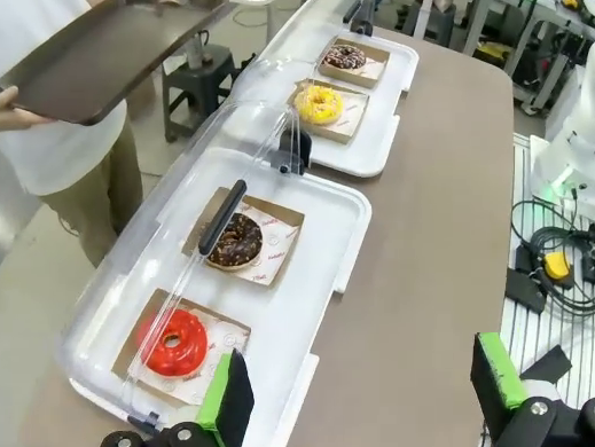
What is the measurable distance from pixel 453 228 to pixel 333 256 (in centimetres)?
25.5

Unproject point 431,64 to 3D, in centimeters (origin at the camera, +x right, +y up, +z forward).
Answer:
(37.4, 45.0, 107.3)

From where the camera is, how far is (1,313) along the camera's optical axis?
52.83 inches

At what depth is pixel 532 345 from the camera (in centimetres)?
72.5

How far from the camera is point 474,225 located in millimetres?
752

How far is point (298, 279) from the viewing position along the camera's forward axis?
60.7 centimetres

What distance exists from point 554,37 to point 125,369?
9.327ft

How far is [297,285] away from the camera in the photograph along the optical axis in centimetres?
60.1

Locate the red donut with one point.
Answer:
[173, 340]

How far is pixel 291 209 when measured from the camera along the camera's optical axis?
645mm

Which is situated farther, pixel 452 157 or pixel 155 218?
pixel 452 157

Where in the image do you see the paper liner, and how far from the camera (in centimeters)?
(281,248), 62.4 centimeters

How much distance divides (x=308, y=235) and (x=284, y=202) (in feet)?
0.236

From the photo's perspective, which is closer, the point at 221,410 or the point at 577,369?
the point at 221,410

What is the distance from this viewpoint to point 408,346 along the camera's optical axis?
58.3 cm

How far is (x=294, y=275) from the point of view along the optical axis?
24.00 inches

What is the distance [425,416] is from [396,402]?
4.9 centimetres

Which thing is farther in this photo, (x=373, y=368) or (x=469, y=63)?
(x=469, y=63)

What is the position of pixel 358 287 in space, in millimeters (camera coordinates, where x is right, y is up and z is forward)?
(93, -98, 628)

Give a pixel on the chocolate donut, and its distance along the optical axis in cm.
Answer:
(235,241), 60.8 cm
